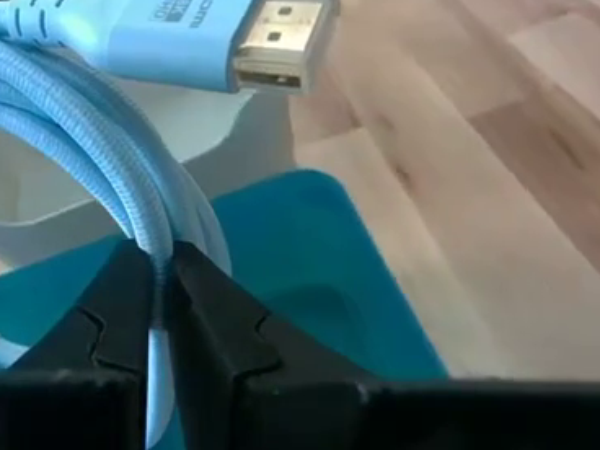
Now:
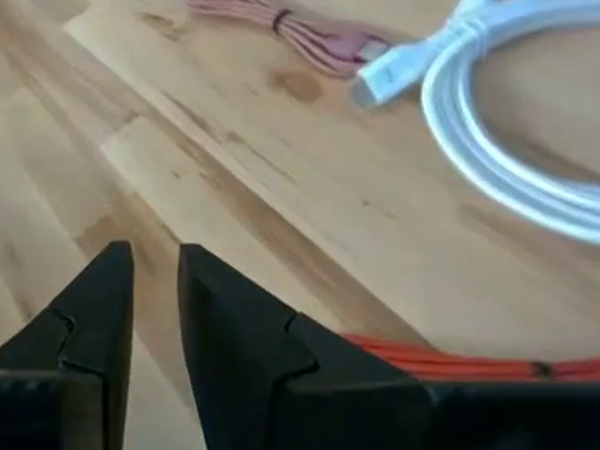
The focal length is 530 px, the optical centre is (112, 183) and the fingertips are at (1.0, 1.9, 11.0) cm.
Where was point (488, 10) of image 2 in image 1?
out of view
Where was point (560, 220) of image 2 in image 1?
out of view
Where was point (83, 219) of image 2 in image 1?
[480, 102]
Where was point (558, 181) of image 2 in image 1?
out of view
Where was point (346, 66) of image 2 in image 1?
out of view
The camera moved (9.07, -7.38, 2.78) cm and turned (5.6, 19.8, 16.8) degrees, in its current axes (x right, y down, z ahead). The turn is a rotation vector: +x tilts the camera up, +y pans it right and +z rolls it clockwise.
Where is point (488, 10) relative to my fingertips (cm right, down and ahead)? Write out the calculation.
In image 1: out of view, so can't triangulate
Estimated depth ≈ 25.3 cm
Right of the camera ≈ 18.2 cm
Down from the camera ≈ -8.4 cm
From the fingertips = (right, down, depth) − fingertips = (18.2, -8.4, 25.3) − (1.0, 1.9, 11.0) = (17.2, -10.3, 14.3) cm
Is that point where the fingertips would close? no
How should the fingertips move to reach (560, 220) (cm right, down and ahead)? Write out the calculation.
In image 1: out of view, so can't triangulate
Estimated depth ≈ 19.3 cm
Right of the camera ≈ 16.6 cm
Down from the camera ≈ 1.4 cm
From the fingertips = (right, down, depth) − fingertips = (16.6, 1.4, 19.3) − (1.0, 1.9, 11.0) = (15.6, -0.5, 8.3) cm
Is that point where the fingertips would close? no
